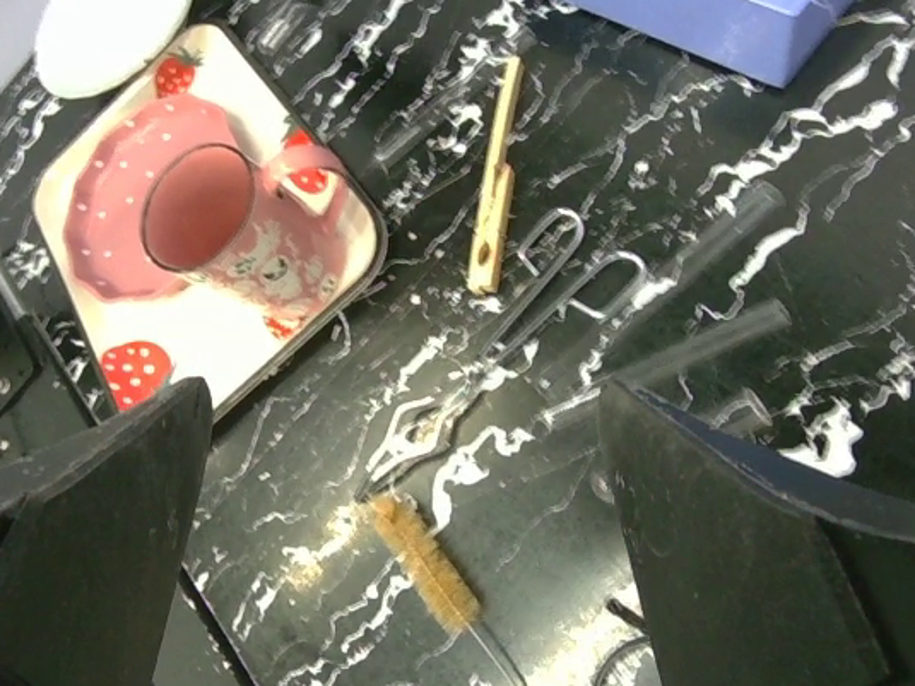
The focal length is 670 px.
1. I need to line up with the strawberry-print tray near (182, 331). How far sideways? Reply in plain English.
It comes to 18.3 centimetres to the left.
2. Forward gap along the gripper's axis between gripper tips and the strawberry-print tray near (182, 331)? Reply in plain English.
About 25.4 centimetres, forward only.
